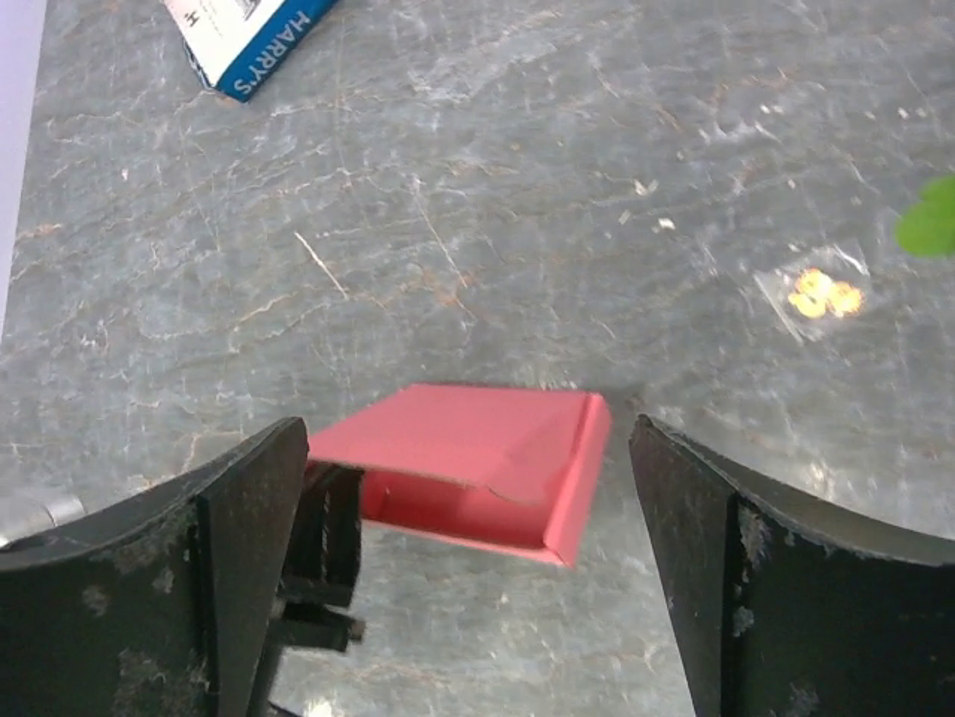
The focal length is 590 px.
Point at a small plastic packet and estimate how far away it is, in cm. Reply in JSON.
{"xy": [816, 292], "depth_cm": 28.3}
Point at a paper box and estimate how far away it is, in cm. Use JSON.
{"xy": [488, 469], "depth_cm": 22.5}
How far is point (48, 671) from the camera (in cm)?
6.1
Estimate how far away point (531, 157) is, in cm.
35.1
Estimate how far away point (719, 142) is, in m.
0.309
